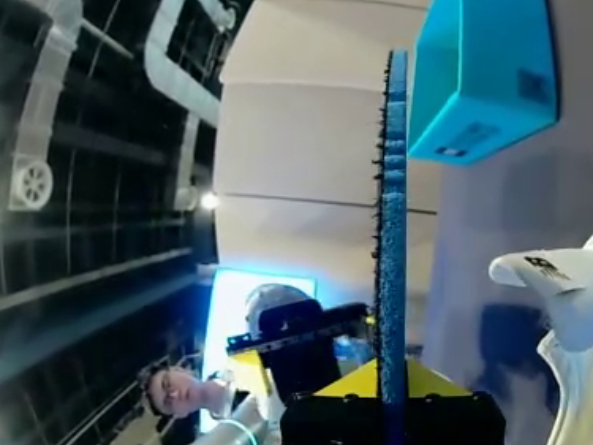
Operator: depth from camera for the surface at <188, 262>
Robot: 629 centimetres
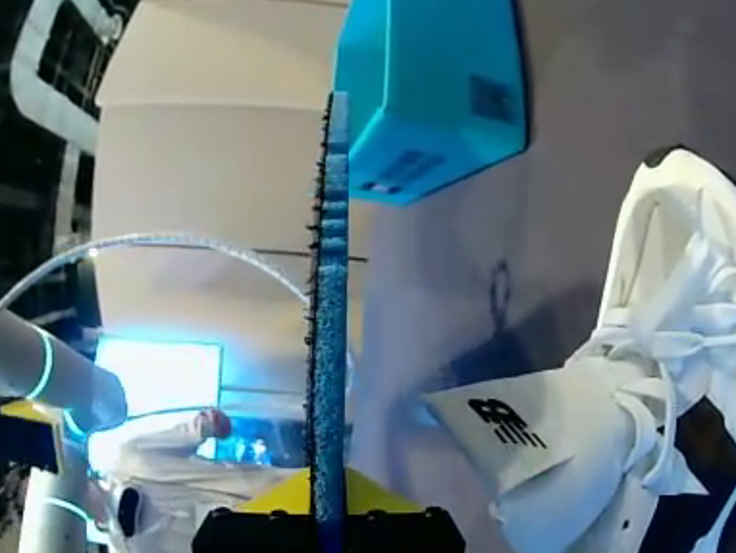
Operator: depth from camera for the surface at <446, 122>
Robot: 33 centimetres
